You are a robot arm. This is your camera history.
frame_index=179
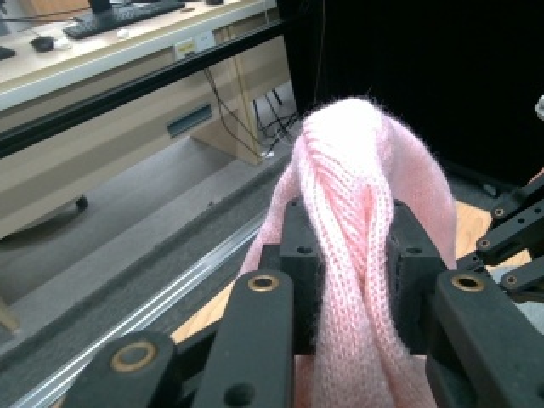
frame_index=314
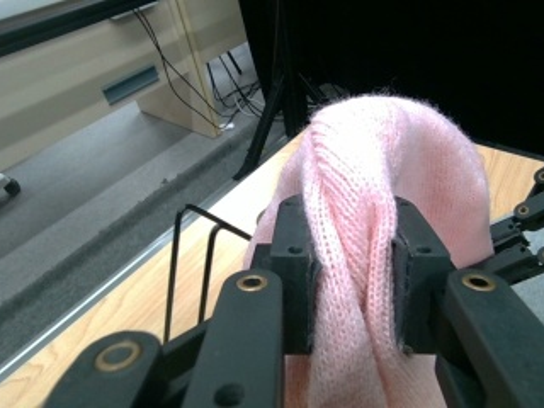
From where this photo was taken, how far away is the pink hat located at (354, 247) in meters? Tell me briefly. Around 0.09 meters.
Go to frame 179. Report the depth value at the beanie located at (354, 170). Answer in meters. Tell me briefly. 0.10 meters or so.
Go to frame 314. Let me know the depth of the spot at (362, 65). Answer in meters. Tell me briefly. 1.40 meters.
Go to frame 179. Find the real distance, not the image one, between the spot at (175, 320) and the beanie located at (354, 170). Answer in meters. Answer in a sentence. The distance is about 1.25 meters.
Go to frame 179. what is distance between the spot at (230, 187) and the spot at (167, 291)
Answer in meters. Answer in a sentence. My estimate is 0.58 meters.
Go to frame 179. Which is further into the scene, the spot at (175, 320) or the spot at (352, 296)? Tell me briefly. Probably the spot at (175, 320).
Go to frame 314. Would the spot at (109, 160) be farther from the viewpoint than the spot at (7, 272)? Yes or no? yes
